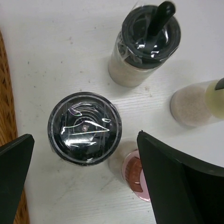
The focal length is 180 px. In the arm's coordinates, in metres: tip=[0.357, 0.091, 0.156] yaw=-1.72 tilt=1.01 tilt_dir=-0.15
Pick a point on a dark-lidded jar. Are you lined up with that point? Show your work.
Dark-lidded jar: at (84, 128)
Spot straight below the gripper: (85, 137)
Offset right in the picture ≈ -0.001 m
Offset up in the picture ≈ 0.008 m
Picture right, in the arm's axes = (cos(yaw), sin(yaw)) = (cos(-1.72), sin(-1.72)) = (-0.149, -0.989)
Picture up, in the arm's axes = (-sin(yaw), cos(yaw)) = (0.989, -0.149)
Move = offset right · picture right + offset up · picture up = -0.001 · (-0.149, -0.989) + 0.008 · (0.989, -0.149) = (0.008, 0.000) m
Goal = tip + move = (0.357, 0.091) + (0.008, 0.000) = (0.365, 0.091) m
Distance to move = √(0.008² + 0.000²) = 0.008 m
Lined up (within 0.02 m)? 0.008 < 0.02, so yes
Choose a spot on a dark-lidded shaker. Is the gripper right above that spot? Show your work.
Dark-lidded shaker: at (145, 35)
Spot straight below the gripper: (85, 137)
Offset right in the picture ≈ 0.062 m
Offset up in the picture ≈ 0.102 m
Picture right, in the arm's axes = (cos(yaw), sin(yaw)) = (cos(-1.72), sin(-1.72)) = (-0.149, -0.989)
Picture up, in the arm's axes = (-sin(yaw), cos(yaw)) = (0.989, -0.149)
Move = offset right · picture right + offset up · picture up = 0.062 · (-0.149, -0.989) + 0.102 · (0.989, -0.149) = (0.092, -0.077) m
Goal = tip + move = (0.357, 0.091) + (0.092, -0.077) = (0.449, 0.014) m
Distance to move = √(0.092² + (-0.077)²) = 0.120 m
Lined up (within 0.02 m)? 0.120 ≥ 0.02, so no
